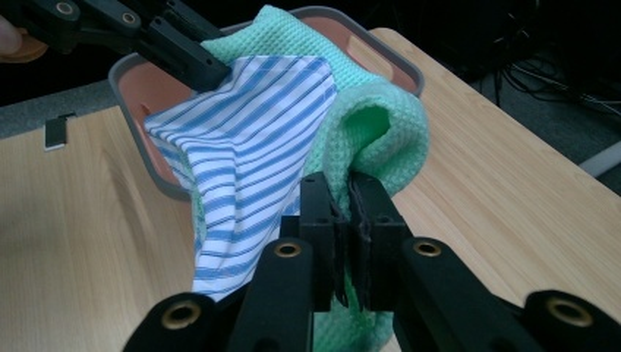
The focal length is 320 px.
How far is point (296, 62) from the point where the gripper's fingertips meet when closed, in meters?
0.073

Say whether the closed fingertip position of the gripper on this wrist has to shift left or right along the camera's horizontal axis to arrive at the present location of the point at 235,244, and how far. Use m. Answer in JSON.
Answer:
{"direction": "left", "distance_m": 0.037}

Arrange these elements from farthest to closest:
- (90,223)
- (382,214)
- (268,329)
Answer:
(90,223) > (382,214) > (268,329)

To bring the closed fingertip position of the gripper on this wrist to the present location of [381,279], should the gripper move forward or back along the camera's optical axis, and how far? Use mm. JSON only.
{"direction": "back", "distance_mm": 36}

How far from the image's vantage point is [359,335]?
0.090 metres

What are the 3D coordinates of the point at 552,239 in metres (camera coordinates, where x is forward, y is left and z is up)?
(0.317, -0.244, -0.064)

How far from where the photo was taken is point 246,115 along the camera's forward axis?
16.1cm

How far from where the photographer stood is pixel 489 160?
1.236 ft

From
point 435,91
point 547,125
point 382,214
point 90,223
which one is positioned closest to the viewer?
point 382,214

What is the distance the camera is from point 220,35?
161mm

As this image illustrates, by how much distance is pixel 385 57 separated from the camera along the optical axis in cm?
35.3

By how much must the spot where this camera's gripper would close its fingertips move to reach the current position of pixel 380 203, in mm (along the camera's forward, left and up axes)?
(-27, -10, -1)

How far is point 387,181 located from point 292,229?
42 mm

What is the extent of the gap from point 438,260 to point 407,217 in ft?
0.886

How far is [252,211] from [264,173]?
2.3cm

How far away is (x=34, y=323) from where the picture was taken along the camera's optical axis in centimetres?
25.3

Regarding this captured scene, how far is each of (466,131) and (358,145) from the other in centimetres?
35.3

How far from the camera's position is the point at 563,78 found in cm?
158.4

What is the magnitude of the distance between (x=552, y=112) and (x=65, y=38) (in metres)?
1.849

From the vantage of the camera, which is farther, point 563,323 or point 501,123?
point 501,123

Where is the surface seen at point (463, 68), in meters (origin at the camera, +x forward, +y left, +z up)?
(1.547, -0.750, 0.524)

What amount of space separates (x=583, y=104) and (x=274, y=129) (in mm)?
1903

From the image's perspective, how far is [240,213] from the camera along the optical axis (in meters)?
0.131

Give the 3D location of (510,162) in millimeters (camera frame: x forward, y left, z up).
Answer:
(377, -239, 16)

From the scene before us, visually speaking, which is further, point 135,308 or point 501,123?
point 501,123

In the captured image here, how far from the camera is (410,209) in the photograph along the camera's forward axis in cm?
33.1

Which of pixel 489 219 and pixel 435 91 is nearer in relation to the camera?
pixel 489 219
